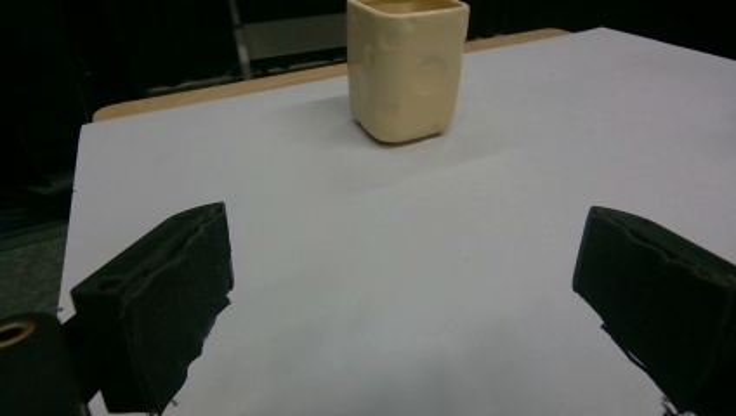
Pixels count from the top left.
> Find the distance between the spot at (415, 231) and the camera.
Roughly 10.1 inches from the viewpoint.
> In this image, which is closer: the spot at (424, 248) or the spot at (518, 39)?
That's the spot at (424, 248).
> Is the spot at (82, 111) further away from the camera than the spot at (44, 274)?
Yes
> i need the depth for the spot at (648, 56)
That's 21.3 inches.
